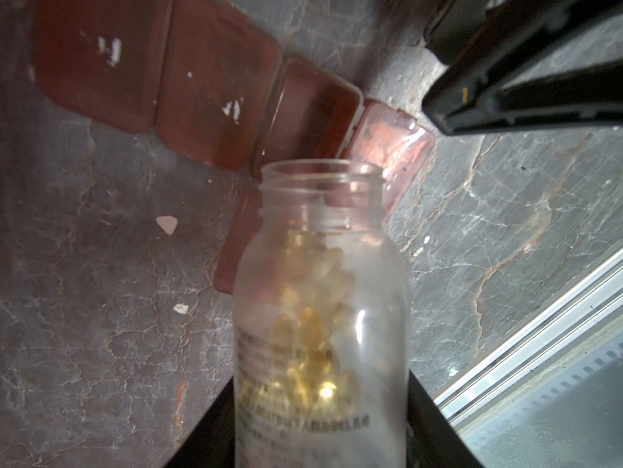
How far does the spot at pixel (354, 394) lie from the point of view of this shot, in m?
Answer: 0.059m.
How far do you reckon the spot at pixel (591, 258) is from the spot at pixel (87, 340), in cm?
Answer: 30.7cm.
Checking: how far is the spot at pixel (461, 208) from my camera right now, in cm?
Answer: 13.4cm.
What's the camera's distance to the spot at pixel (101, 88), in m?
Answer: 0.074m.
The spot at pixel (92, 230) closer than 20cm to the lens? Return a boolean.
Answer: True
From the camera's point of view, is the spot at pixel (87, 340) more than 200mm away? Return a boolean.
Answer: False
